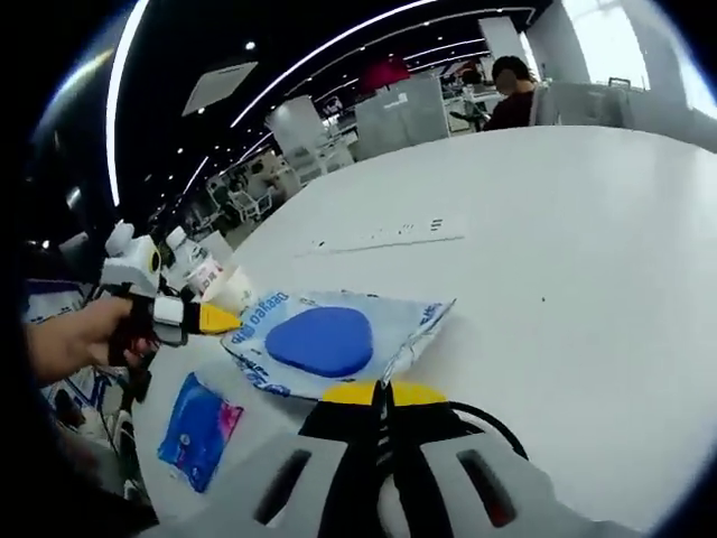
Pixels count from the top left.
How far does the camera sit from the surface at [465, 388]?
16.4 cm
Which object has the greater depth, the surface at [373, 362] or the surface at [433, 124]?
the surface at [433, 124]
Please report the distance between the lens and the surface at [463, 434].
6.2 cm
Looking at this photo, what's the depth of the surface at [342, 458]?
5.3 cm
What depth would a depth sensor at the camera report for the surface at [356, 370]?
15.7 cm
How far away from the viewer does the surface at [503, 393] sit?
14.7 cm
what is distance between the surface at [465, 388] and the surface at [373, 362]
7.8 cm
